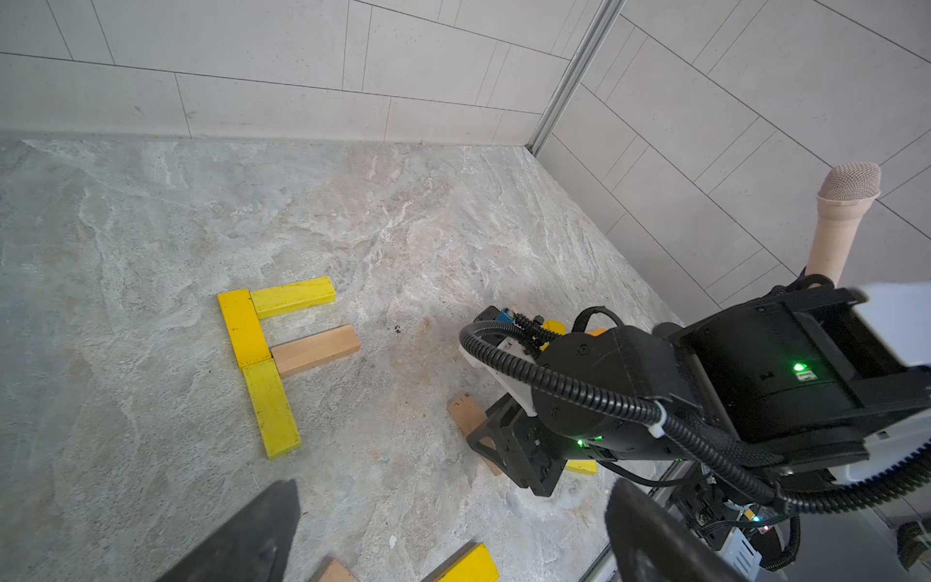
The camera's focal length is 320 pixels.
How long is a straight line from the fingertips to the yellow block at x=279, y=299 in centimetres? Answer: 34cm
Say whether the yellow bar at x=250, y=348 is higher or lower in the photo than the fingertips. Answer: higher
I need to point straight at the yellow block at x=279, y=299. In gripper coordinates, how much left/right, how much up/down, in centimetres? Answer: left 19cm / down 7cm
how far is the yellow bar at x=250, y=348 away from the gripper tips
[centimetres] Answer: 30cm
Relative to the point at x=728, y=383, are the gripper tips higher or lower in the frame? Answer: lower
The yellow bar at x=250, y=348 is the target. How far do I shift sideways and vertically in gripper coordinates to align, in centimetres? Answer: left 20cm / down 9cm
